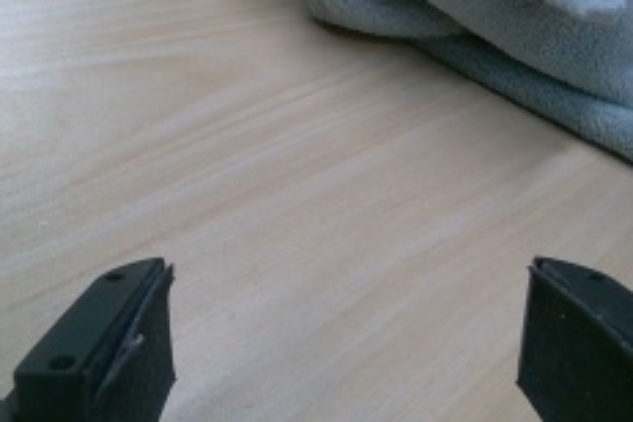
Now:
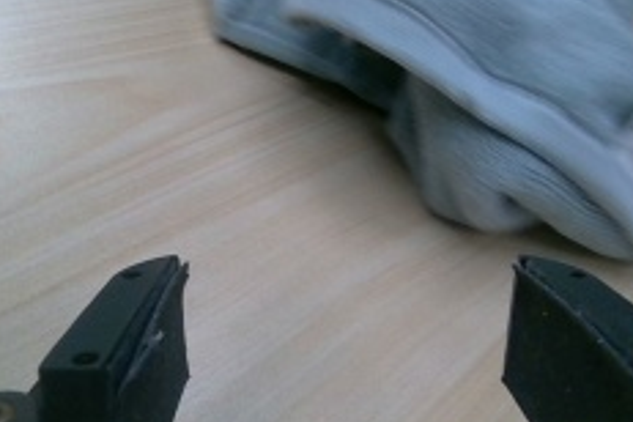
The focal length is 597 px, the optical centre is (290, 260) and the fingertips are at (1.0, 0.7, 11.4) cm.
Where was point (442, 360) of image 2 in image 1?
[489, 337]
